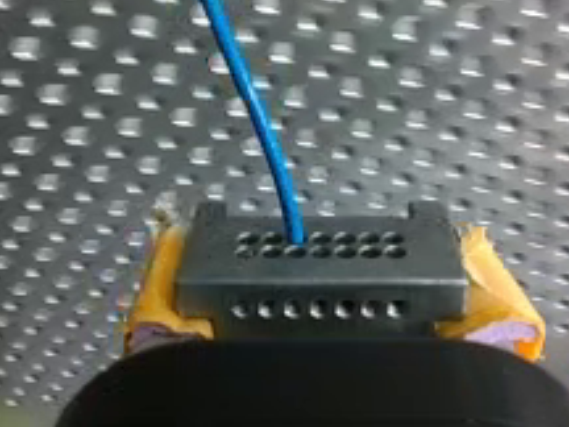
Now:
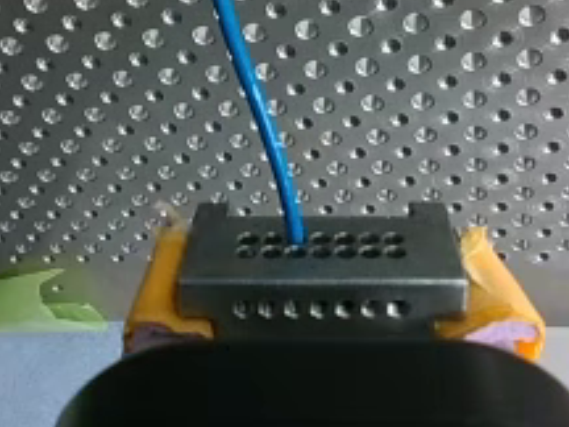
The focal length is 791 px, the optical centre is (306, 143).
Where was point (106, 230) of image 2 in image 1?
[36, 371]
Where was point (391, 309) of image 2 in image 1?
moved
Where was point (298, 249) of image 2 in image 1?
on the gripper
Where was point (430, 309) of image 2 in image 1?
on the gripper
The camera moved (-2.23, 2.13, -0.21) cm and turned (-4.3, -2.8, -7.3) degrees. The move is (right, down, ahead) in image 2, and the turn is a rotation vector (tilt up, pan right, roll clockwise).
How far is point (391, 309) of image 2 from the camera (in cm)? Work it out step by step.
Match in image 1: it moved, so can't triangulate
Depth by eye ~ 11.5 cm
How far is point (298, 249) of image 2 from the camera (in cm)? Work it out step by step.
Match in image 1: it moves with the camera, so can't triangulate
Depth by eye ~ 11.8 cm
